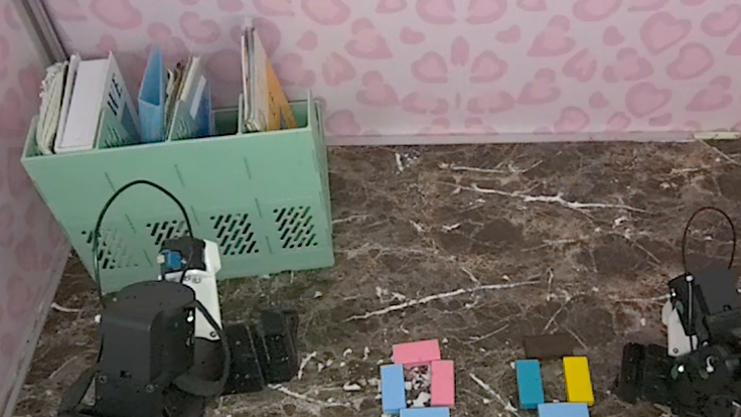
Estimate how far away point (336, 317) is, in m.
1.031
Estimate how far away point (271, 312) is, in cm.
67.8
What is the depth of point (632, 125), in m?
1.267
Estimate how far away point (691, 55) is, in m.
1.160
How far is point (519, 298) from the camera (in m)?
1.048
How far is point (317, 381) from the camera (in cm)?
96.8
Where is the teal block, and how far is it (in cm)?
(529, 371), 96.6 cm
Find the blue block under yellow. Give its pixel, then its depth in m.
(559, 415), 0.924 m
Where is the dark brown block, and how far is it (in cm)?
(538, 344), 99.5 cm
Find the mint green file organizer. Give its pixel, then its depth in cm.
(263, 199), 95.3 cm
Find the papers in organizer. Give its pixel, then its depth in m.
(167, 100), 0.969 m
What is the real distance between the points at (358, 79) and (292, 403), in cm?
51.4
